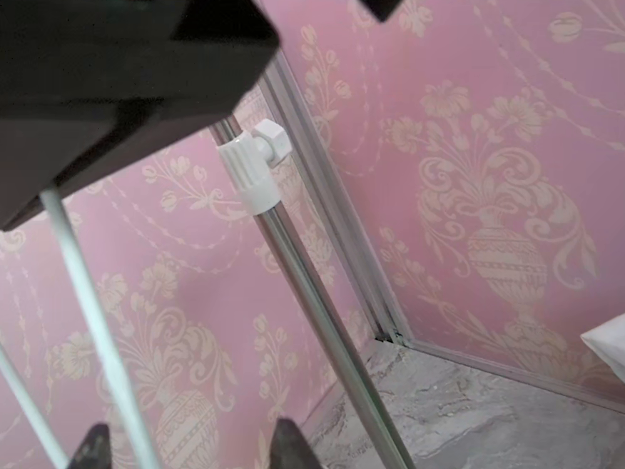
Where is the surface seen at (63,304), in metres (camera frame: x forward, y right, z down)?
(0.474, -0.263, 0.071)

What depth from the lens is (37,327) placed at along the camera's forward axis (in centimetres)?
45.7

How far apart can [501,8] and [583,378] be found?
406 mm

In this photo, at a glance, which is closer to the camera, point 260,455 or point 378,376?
point 260,455

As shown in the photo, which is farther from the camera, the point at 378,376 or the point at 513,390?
the point at 378,376

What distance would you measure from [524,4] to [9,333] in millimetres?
546

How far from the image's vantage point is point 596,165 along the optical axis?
1.601ft

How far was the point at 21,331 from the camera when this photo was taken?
0.446 meters

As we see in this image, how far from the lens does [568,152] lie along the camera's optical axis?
49.3 centimetres

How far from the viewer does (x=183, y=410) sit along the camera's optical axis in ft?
1.910

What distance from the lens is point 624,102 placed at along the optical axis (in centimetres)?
44.3

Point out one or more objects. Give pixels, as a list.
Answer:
- white hanger (83, 285)

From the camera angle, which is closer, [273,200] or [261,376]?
[273,200]

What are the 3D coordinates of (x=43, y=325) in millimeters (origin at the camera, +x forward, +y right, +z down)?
(461, -278, 91)

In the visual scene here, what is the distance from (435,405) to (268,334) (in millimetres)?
206

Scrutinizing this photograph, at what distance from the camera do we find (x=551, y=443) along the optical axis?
562 mm

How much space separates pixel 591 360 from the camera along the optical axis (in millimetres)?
627

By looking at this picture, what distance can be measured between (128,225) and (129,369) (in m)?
0.152
